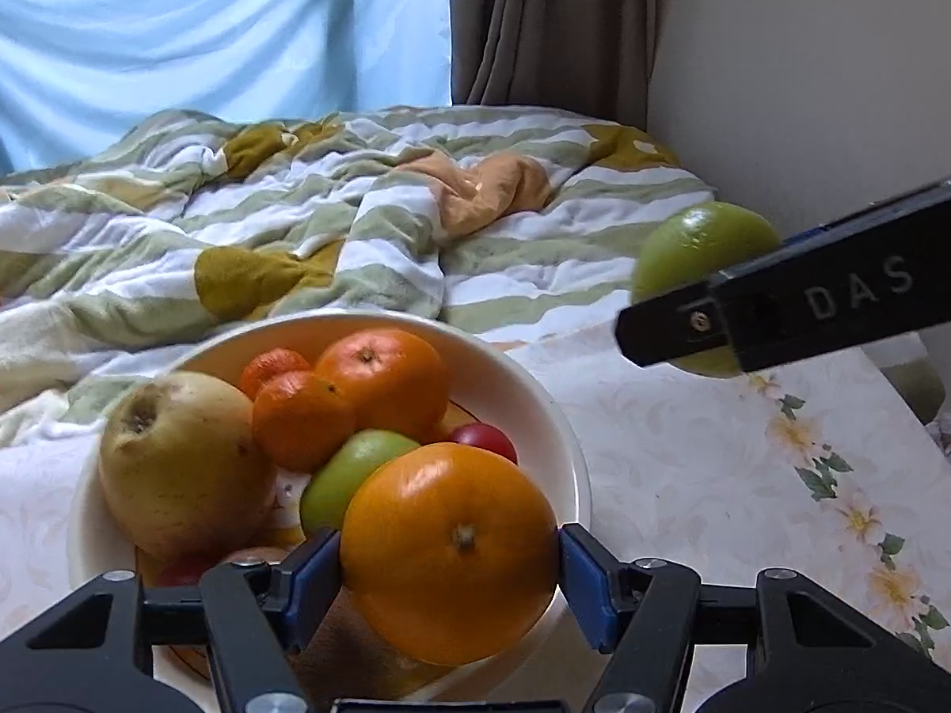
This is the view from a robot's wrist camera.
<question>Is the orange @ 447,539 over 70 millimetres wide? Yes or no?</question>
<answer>No</answer>
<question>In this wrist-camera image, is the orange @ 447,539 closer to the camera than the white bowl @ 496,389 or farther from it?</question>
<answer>Closer</answer>
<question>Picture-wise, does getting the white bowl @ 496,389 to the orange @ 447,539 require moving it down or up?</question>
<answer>Down</answer>
